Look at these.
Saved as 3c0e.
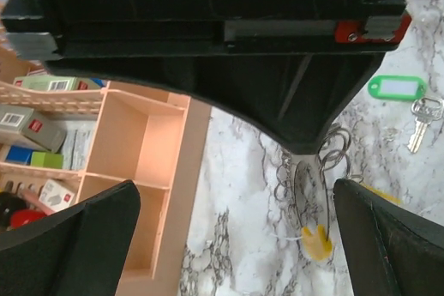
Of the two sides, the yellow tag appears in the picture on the right.
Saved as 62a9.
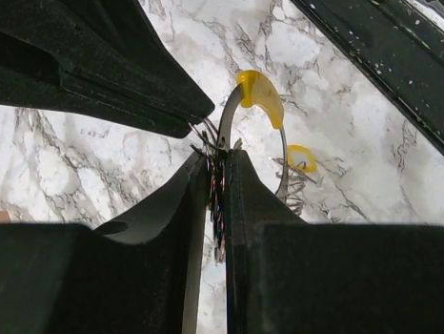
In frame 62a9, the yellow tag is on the right.
